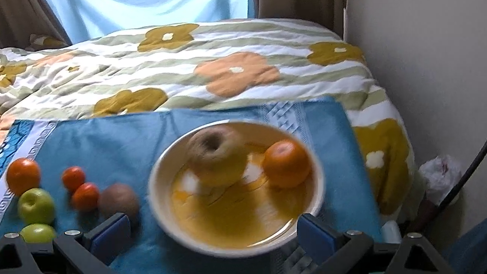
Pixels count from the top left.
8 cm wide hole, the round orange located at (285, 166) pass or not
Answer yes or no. yes
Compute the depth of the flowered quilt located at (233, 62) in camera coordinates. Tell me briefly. Looks like 97.4 cm.
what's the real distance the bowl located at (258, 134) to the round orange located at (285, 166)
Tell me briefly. ~9.0 cm
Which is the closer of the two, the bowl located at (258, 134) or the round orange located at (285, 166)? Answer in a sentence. Pretty sure it's the round orange.
